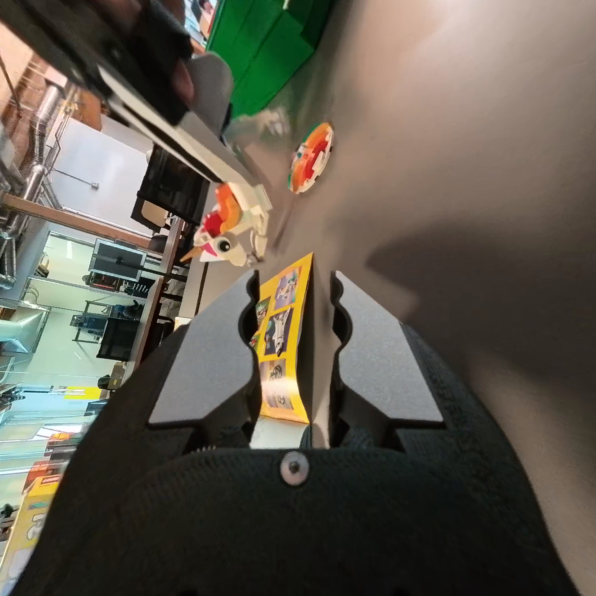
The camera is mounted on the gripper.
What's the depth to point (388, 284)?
About 5.3 inches from the camera.

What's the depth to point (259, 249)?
About 9.3 inches from the camera.

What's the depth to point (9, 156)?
About 131.7 inches from the camera.

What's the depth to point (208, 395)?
About 2.7 inches from the camera.

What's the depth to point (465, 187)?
About 4.5 inches from the camera.

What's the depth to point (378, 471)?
About 2.0 inches from the camera.

